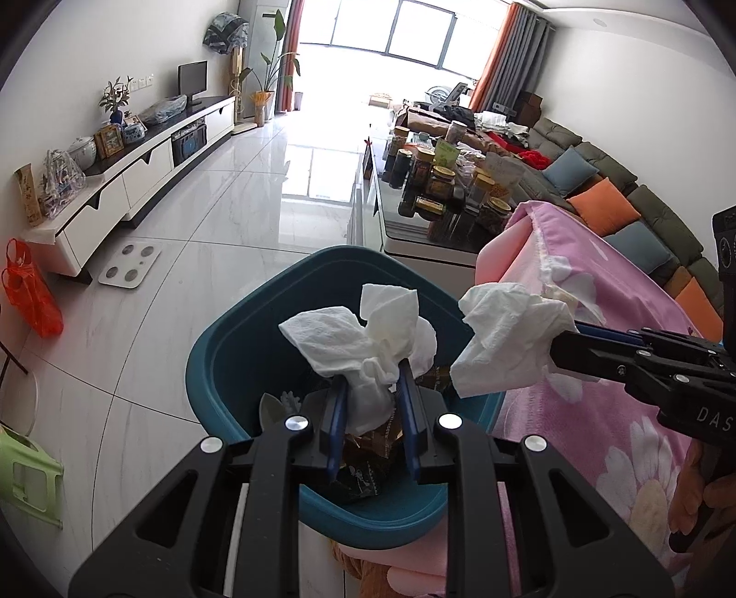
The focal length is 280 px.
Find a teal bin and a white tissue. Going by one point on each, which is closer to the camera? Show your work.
Teal bin: pixel (241, 358), depth ~ 20.1 cm
White tissue: pixel (330, 337), depth ~ 10.6 cm
Depths: 10.6 < 20.1
Closer: white tissue
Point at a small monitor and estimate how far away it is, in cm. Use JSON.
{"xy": [198, 82], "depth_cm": 153.9}
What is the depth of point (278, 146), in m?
2.123
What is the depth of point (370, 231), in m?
1.015
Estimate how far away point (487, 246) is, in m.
0.455
